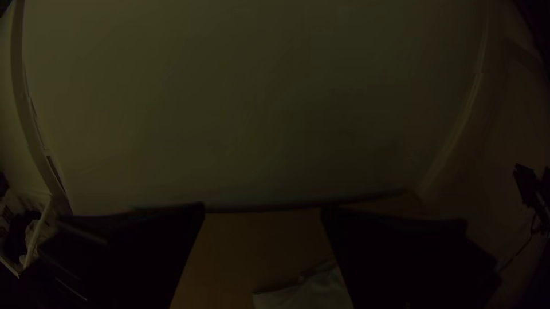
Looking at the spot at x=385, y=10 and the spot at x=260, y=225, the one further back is the spot at x=260, y=225.
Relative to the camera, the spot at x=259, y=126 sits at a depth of 43.9 centimetres.
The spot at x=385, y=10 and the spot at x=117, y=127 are 67.4 centimetres apart.
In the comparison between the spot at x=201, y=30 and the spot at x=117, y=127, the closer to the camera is the spot at x=201, y=30.
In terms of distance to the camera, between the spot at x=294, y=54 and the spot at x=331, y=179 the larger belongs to the spot at x=331, y=179.
